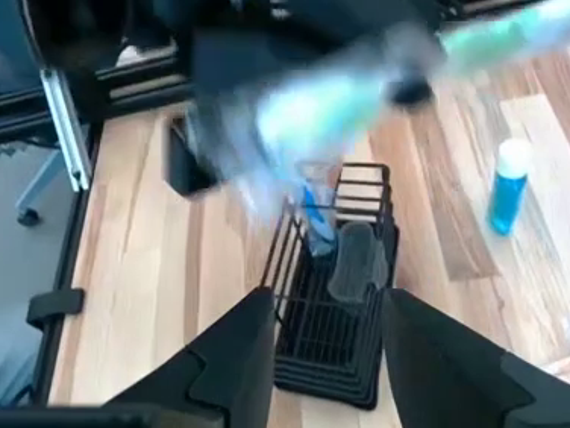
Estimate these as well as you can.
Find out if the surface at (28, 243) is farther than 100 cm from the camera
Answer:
yes
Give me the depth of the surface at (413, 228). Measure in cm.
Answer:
44.0
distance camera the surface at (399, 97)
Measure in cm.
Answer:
14.0
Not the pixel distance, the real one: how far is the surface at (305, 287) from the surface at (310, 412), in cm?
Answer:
10.0
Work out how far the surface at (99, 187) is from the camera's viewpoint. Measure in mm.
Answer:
566
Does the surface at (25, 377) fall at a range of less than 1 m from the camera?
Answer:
yes
